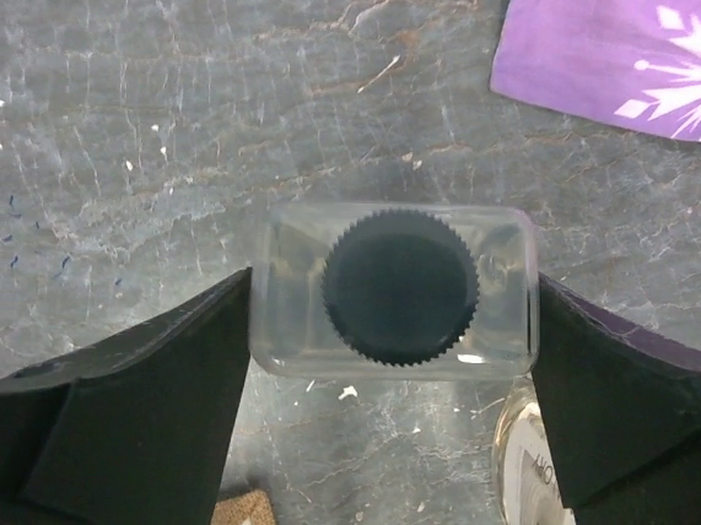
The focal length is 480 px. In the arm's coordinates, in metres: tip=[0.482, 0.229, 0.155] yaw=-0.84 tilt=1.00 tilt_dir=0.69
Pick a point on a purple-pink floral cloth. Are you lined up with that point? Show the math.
Purple-pink floral cloth: pixel (653, 34)
Spot straight below the gripper: (386, 286)
Error right in the image ≈ 0.159 m
Error up in the image ≈ 0.143 m
Image right, in the arm's axes = (cos(yaw), sin(yaw)) = (cos(-0.84), sin(-0.84)) = (0.667, -0.745)
Image up, in the arm's axes = (-sin(yaw), cos(yaw)) = (0.745, 0.667)
Move = error right × image right + error up × image up = 0.159 × (0.667, -0.745) + 0.143 × (0.745, 0.667) = (0.213, -0.023) m
New position = tip + move = (0.482, 0.229) + (0.213, -0.023) = (0.695, 0.206) m
Length of the move = √(0.213² + (-0.023)²) = 0.214 m
Lined up (within 0.02 m)? 0.214 ≥ 0.02, so no
